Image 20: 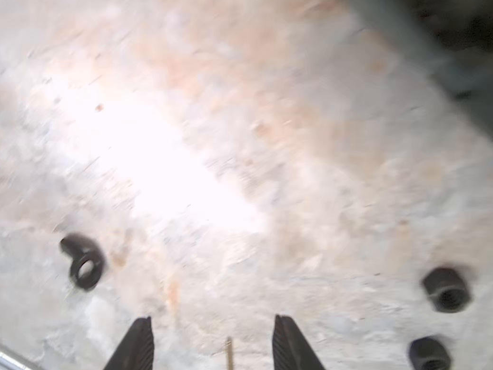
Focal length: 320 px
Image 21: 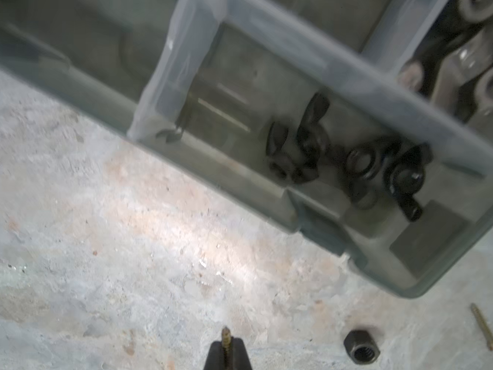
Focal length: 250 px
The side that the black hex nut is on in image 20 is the right.
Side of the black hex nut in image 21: right.
